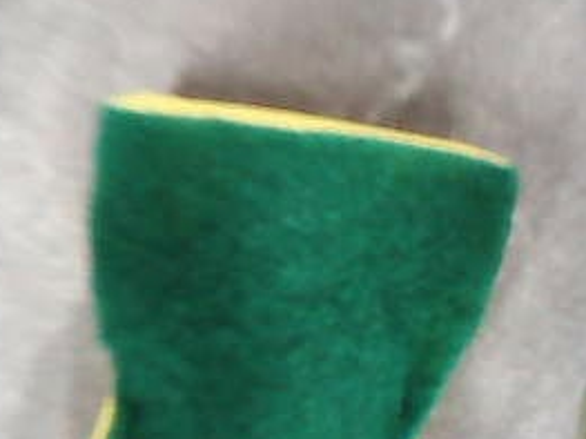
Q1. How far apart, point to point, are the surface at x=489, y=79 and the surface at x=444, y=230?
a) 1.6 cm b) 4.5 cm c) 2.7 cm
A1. b

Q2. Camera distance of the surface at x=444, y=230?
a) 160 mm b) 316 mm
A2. a

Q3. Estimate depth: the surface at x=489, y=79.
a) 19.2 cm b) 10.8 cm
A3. a

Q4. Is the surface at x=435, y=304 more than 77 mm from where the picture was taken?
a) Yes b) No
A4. a

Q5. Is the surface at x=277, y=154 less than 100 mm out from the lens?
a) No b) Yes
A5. a

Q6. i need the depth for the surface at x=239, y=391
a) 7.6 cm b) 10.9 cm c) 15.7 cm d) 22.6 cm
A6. c

